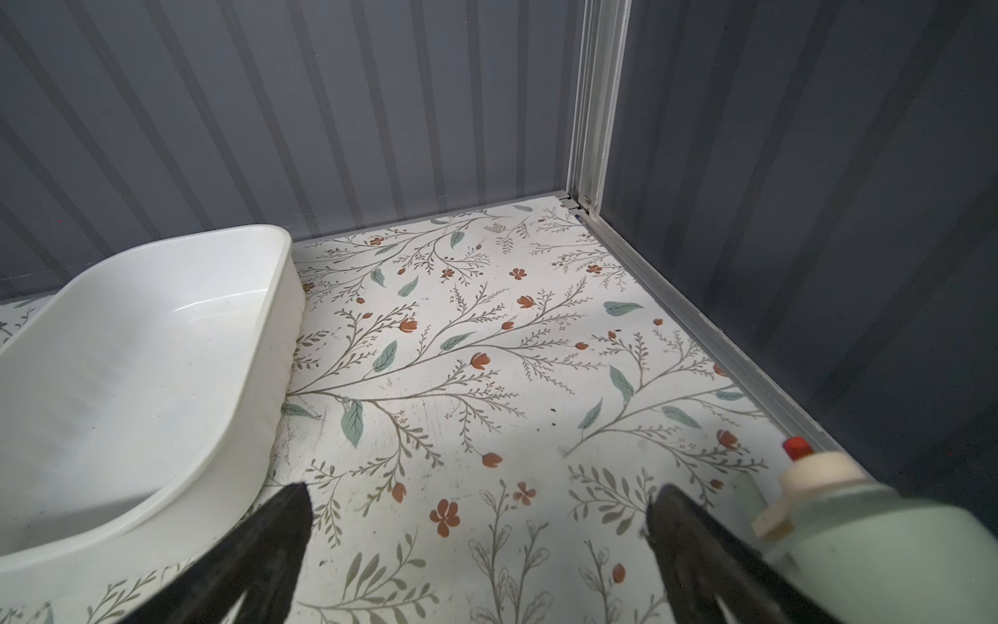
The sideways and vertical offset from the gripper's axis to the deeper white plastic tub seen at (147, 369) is 10 inches left and 3 inches down.
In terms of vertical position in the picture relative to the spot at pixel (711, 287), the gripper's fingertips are further down.
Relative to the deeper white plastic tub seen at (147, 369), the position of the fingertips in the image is lower.
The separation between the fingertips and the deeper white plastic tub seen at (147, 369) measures 13 inches.
